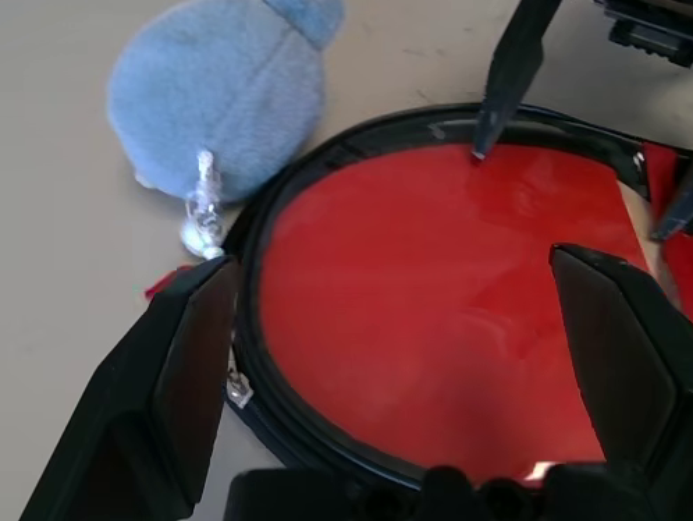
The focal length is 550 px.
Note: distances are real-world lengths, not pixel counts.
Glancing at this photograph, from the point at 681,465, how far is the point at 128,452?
8.0cm

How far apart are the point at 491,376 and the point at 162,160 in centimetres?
15.9

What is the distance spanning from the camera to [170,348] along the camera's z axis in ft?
0.285

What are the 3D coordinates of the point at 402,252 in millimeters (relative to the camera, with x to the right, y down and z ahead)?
(22, -3, 215)

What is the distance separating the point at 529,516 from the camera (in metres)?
0.062

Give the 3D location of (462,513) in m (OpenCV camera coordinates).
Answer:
(0.013, 0.029, 0.063)

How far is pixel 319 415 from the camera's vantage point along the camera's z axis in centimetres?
17.8

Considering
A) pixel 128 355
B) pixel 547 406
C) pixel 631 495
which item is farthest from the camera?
pixel 547 406

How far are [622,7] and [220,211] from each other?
185 mm

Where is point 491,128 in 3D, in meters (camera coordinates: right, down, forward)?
(0.063, -0.057, 0.235)

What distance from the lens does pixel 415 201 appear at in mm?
230

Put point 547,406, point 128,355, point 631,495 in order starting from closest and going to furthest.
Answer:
1. point 631,495
2. point 128,355
3. point 547,406

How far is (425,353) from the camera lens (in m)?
0.191

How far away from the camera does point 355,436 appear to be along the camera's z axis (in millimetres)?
175

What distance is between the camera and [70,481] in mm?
68

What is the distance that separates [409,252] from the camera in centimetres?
21.5

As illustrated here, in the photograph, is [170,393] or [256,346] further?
[256,346]

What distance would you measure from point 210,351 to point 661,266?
179 millimetres

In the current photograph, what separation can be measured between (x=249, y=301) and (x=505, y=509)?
15.0 cm

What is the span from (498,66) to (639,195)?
0.081 m

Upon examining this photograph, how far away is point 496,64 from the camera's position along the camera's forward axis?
0.236 m

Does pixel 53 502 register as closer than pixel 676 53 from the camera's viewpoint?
Yes
